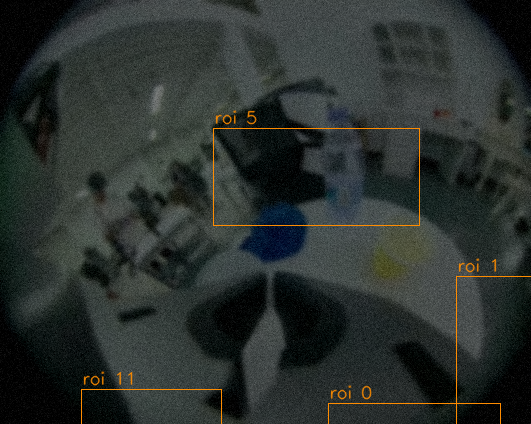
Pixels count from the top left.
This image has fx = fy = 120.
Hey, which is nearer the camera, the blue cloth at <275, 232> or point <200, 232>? The blue cloth at <275, 232>
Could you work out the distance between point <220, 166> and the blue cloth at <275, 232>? Roughly 3772 millimeters
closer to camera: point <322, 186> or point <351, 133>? Point <351, 133>
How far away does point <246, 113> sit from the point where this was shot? Roughly 656 millimeters
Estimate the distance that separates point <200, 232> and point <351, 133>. Roughly 1497 millimeters
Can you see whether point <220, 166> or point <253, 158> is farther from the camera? Point <220, 166>
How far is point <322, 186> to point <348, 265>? Roughly 606 millimeters
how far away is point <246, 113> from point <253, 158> Roughly 317 millimeters
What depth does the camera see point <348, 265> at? Roughly 164 millimeters
